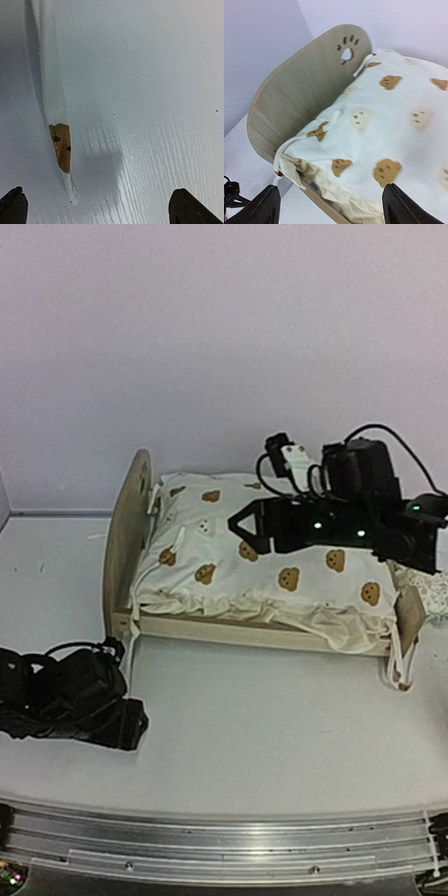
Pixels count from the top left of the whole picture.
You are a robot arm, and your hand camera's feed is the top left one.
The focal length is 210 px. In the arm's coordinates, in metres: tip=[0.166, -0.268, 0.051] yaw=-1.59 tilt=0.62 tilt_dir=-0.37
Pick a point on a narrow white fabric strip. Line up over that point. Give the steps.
Narrow white fabric strip: pixel (51, 71)
Where the gripper would land: (82, 177)
Gap right in the picture ≈ -0.023 m
Gap up in the picture ≈ 0.075 m
Picture right, in the arm's axes = (cos(yaw), sin(yaw)) = (cos(-1.59), sin(-1.59)) = (-0.019, -1.000)
Picture up, in the arm's axes = (-sin(yaw), cos(yaw)) = (1.000, -0.019)
Move = gap right · picture right + gap up · picture up = -0.023 · (-0.019, -1.000) + 0.075 · (1.000, -0.019) = (0.075, 0.022) m
Goal = tip + move = (0.166, -0.268) + (0.075, 0.022) = (0.241, -0.246) m
Length of the move = √(0.075² + 0.022²) = 0.078 m
Already lined up (within 0.02 m)? 0.078 ≥ 0.02, so no
